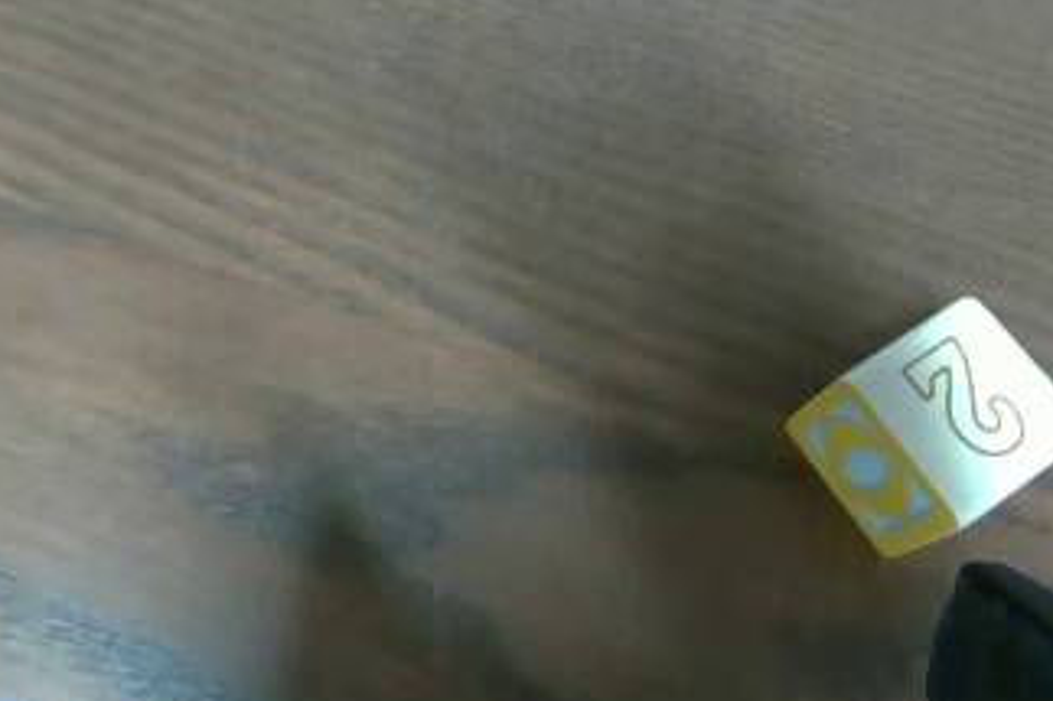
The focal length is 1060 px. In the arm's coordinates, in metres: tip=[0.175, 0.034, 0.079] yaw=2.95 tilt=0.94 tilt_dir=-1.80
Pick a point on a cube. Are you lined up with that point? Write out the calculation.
Cube: at (943, 422)
Spot straight below the gripper: (401, 698)
Offset right in the image ≈ 0.086 m
Offset up in the image ≈ 0.040 m
Image right, in the arm's axes = (cos(yaw), sin(yaw)) = (cos(2.95), sin(2.95)) = (-0.982, 0.190)
Image up, in the arm's axes = (-sin(yaw), cos(yaw)) = (-0.190, -0.982)
Move = offset right × image right + offset up × image up = 0.086 × (-0.982, 0.190) + 0.040 × (-0.190, -0.982) = (-0.092, -0.023) m
Goal = tip + move = (0.175, 0.034) + (-0.092, -0.023) = (0.083, 0.011) m
Distance to move = √((-0.092)² + (-0.023)²) = 0.095 m
Lined up (within 0.02 m)? 0.095 ≥ 0.02, so no
